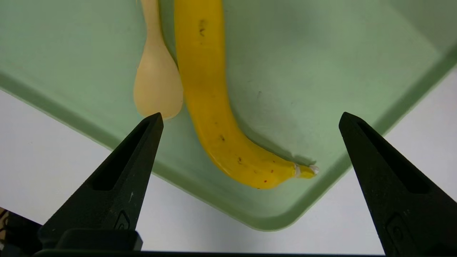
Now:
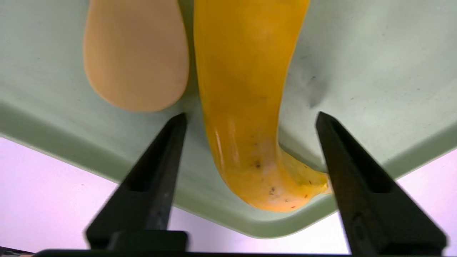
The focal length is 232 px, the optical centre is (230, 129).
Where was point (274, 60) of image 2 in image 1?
[211, 75]
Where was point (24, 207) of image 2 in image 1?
hidden
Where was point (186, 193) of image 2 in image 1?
[197, 187]
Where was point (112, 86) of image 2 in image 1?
[147, 108]
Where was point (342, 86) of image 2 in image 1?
[281, 95]
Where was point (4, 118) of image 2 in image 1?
[95, 133]
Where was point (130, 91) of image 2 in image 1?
[155, 109]
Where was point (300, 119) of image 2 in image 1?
[261, 121]
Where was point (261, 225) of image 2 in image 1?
[262, 221]
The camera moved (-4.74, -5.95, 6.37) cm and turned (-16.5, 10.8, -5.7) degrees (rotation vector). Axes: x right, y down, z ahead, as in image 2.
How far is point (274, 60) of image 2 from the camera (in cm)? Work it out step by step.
In image 1: (211, 75)
Lens distortion: small
With the camera's turn undone = (211, 75) rotated by (16.5, -10.8, 5.7) degrees = (170, -11)
Parallax in x = 170 - 274 = -104 px
Pixels from centre = 170 - 230 = -60 px
Depth = (focal length × move right - pixels from centre × move ahead) / parallax = (232 × (-4.74) - (-60) × 6.37) / (-104) = (-1099.68 - (-382.2)) / (-104) = -717.48 / (-104) = 6.9 cm
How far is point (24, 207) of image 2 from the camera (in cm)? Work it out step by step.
In image 1: hidden, so can't triangulate
Depth by eye ≈ 15.7 cm
